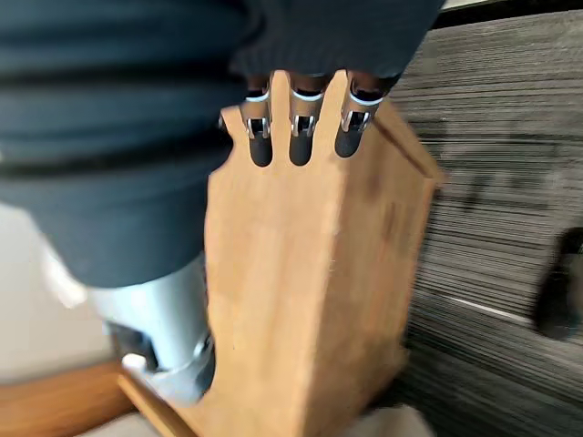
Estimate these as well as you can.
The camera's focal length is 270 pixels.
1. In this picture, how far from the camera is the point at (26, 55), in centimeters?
Looks like 3.6 centimeters.
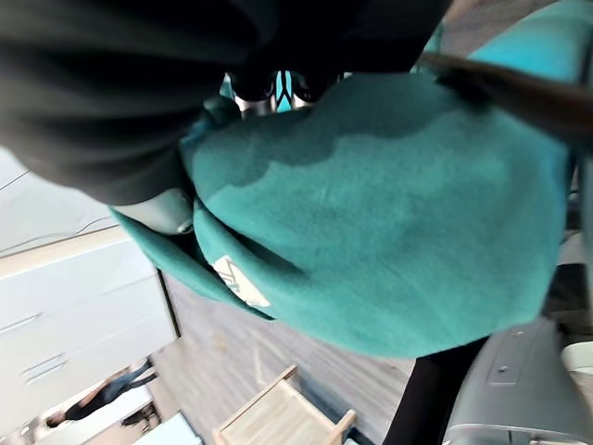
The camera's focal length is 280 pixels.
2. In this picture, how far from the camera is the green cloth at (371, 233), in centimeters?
Looks like 6.6 centimeters.
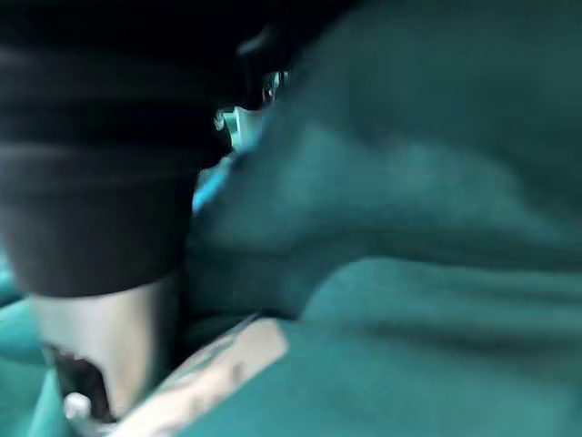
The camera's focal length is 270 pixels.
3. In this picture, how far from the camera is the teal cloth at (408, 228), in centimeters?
Looks like 6.3 centimeters.
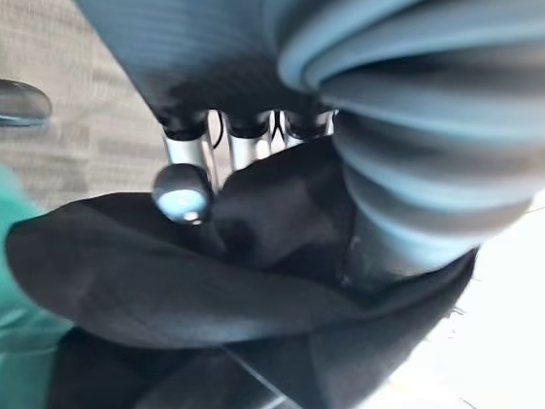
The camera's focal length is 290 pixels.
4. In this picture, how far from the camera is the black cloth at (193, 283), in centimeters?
Looks like 8.6 centimeters.
